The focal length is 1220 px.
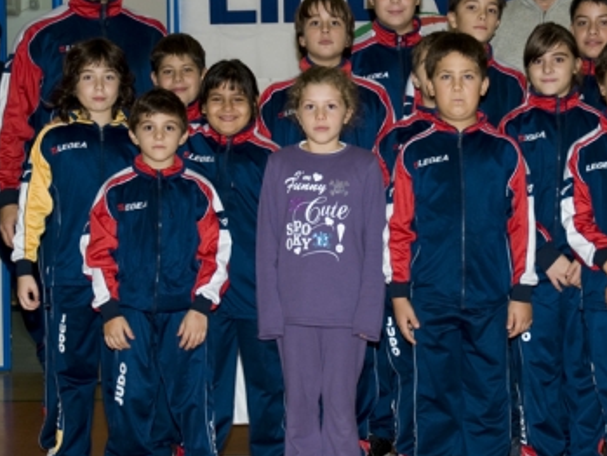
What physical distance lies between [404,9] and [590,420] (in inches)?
63.2

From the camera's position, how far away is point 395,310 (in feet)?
12.3

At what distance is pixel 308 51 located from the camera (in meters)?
4.36

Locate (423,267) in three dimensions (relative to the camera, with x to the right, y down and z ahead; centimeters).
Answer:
(37, 12, 373)

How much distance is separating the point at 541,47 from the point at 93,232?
156 centimetres

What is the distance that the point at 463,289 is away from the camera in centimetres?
368

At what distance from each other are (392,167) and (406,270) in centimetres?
44

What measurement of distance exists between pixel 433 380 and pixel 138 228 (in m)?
1.05

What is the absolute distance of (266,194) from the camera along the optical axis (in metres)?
3.87

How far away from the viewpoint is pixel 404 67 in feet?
14.8

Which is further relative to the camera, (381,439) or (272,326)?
(381,439)

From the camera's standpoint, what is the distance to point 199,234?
396 centimetres

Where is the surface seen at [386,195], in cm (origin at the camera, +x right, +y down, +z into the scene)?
(26, -10, 385)

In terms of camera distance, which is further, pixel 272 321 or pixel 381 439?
pixel 381 439

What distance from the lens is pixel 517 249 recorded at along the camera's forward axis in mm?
3736

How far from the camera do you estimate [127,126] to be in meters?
4.15

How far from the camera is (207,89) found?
4.20m

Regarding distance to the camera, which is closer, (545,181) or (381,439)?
(545,181)

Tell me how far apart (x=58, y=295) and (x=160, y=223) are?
0.46m

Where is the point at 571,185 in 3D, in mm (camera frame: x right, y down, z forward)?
(833, -132, 3762)

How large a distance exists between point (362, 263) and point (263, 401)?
695mm
